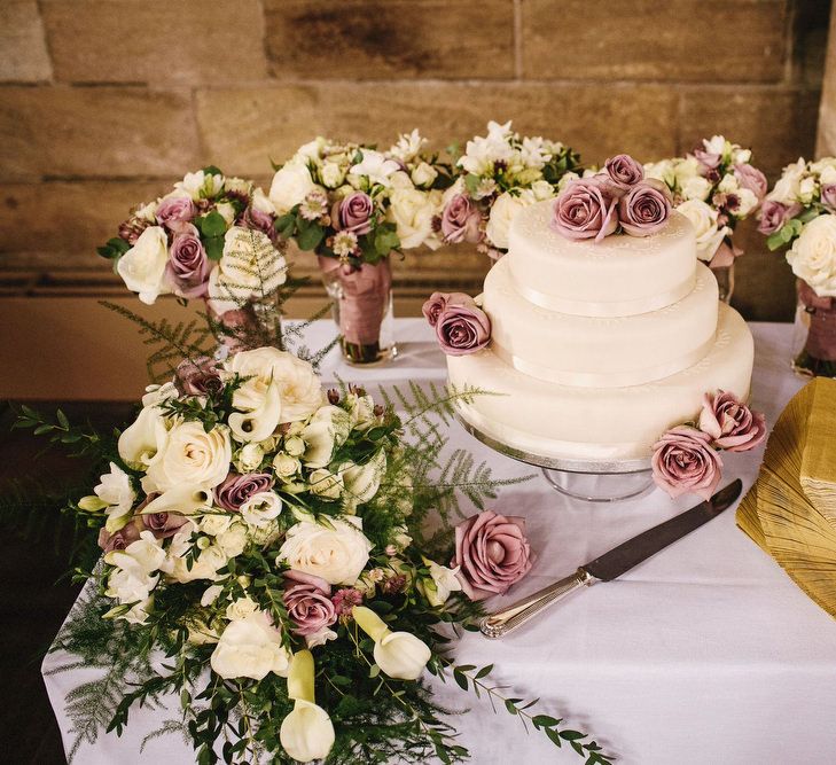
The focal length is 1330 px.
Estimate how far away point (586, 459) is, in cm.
123.3
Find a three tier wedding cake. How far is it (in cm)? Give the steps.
Location: (600, 328)
Edges: (506, 445), (687, 220)
Apparent size = √((687 − 506)² + (445 − 220)²) = 289 px
Real size ≈ 26.9 cm
Distance from the camera = focal length × real size ÷ apparent size = 1330 × 26.9 ÷ 289 = 123.8 cm
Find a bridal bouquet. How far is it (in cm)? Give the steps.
Location: (501, 185)
Edges: (444, 240), (548, 140)
Apparent size = √((548 − 444)² + (240 − 140)²) = 144 px
Real size ≈ 16.5 cm
Distance from the camera = focal length × real size ÷ apparent size = 1330 × 16.5 ÷ 144 = 152.4 cm
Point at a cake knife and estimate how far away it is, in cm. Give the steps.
Location: (610, 563)
Edges: (482, 632), (741, 490)
Apparent size = √((741 − 482)² + (632 − 490)²) = 295 px
Real size ≈ 27.6 cm
Distance from the camera = focal length × real size ÷ apparent size = 1330 × 27.6 ÷ 295 = 124.4 cm
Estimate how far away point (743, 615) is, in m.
1.189
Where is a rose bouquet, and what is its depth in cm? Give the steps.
Location: (359, 224)
Edges: (359, 146), (361, 361)
Apparent size = √((361 − 359)² + (361 − 146)²) = 215 px
Real size ≈ 24.6 cm
Distance from the camera = focal length × real size ÷ apparent size = 1330 × 24.6 ÷ 215 = 152.2 cm
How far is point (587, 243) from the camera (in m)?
1.253
